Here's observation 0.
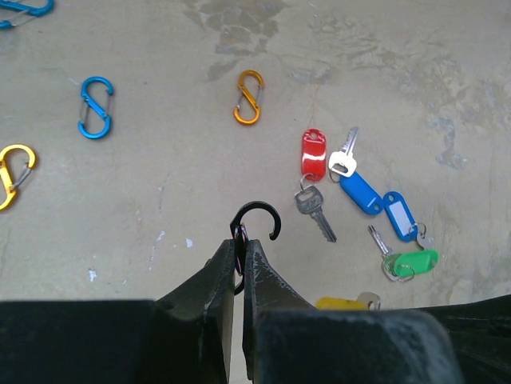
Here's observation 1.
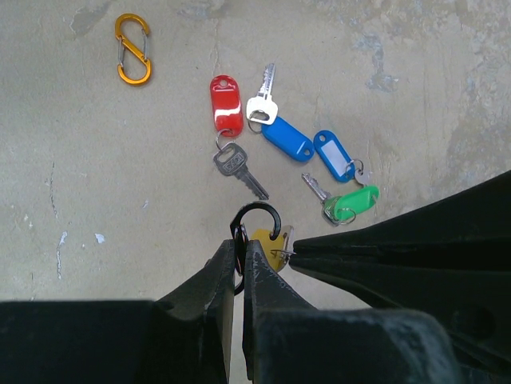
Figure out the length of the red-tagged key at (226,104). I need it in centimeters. Around 4.9 centimeters long.
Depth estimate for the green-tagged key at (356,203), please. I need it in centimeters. It's about 25.9 centimeters away.
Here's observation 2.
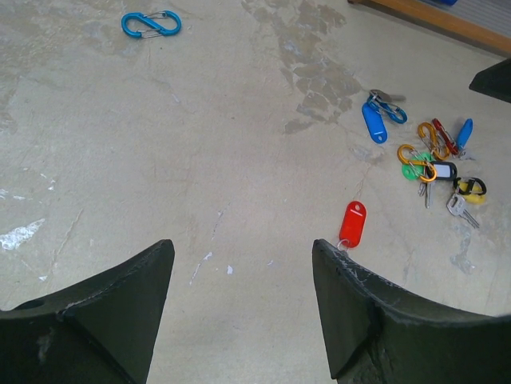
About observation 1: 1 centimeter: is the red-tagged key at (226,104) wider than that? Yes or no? Yes.
